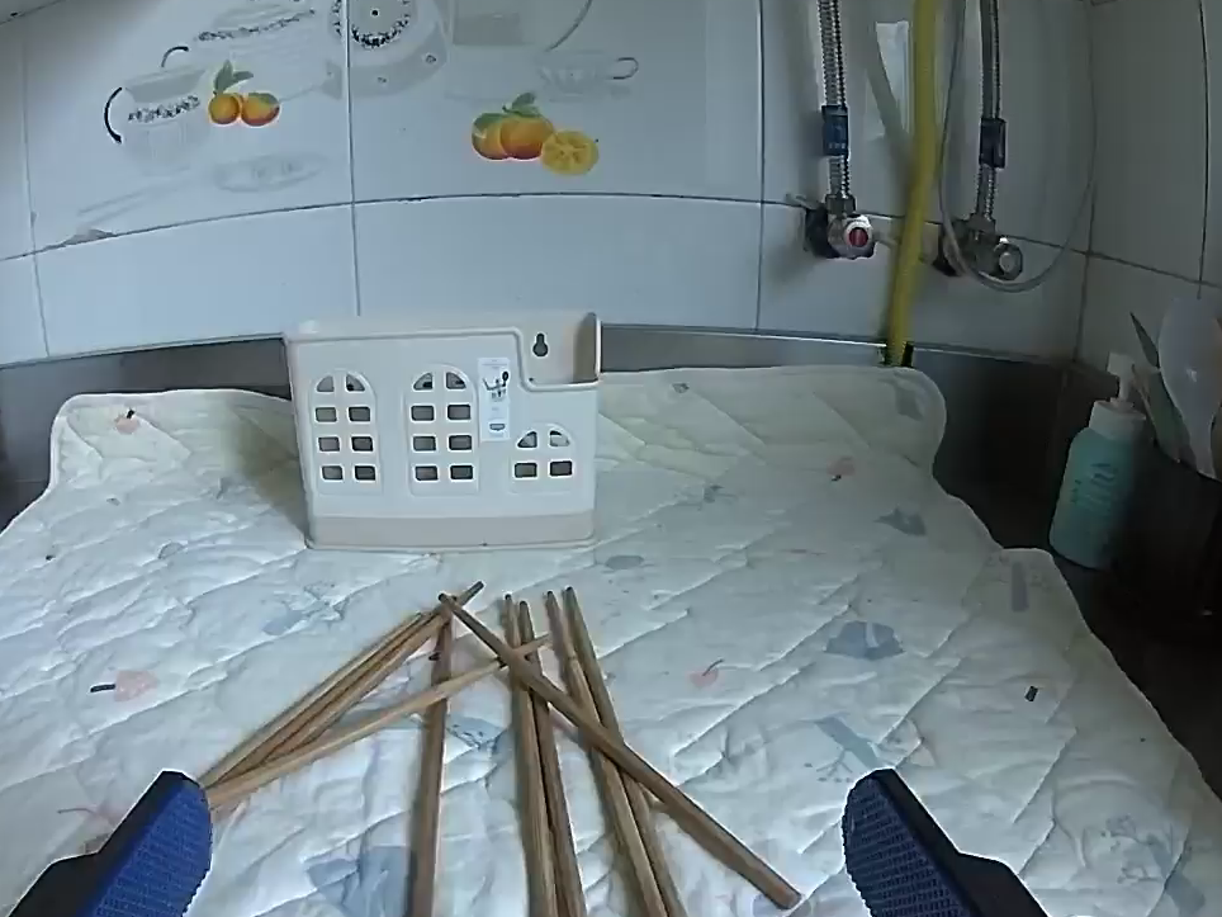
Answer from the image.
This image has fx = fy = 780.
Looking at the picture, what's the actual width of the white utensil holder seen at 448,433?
7.3 in
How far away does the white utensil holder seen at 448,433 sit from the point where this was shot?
18.5 in
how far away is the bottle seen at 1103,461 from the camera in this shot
17.6 in
